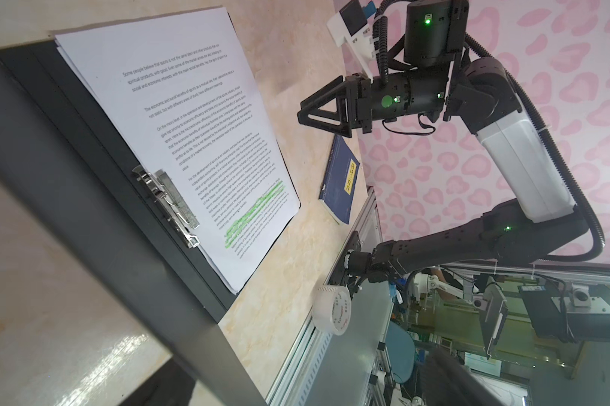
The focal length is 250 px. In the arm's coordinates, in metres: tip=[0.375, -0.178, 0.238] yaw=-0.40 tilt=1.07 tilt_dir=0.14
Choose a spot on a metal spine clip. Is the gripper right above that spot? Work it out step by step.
Metal spine clip: pixel (174, 208)
Spot straight below the gripper: (79, 284)
Offset right in the picture ≈ 0.082 m
Offset up in the picture ≈ 0.063 m
Picture right, in the arm's axes = (cos(yaw), sin(yaw)) = (cos(-0.40), sin(-0.40)) = (0.921, -0.389)
Picture up, in the arm's axes = (-sin(yaw), cos(yaw)) = (0.389, 0.921)
Move = offset right × picture right + offset up × picture up = 0.082 × (0.921, -0.389) + 0.063 × (0.389, 0.921) = (0.100, 0.026) m
Goal = tip + move = (0.375, -0.178) + (0.100, 0.026) = (0.475, -0.152) m
Distance to move = √(0.100² + 0.026²) = 0.103 m
Lined up (within 0.02 m)? 0.103 ≥ 0.02, so no
